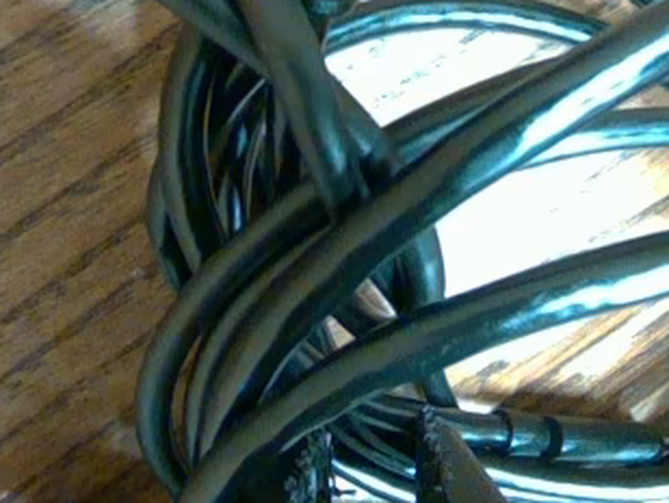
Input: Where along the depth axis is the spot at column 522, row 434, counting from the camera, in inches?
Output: about 4.1in
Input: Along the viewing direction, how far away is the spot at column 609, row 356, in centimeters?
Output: about 11.6cm
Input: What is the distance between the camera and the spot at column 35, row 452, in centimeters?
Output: about 9.1cm
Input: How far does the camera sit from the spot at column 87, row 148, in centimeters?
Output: about 8.1cm
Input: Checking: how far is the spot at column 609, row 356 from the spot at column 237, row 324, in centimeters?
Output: about 7.2cm
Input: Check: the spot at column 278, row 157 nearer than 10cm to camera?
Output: yep
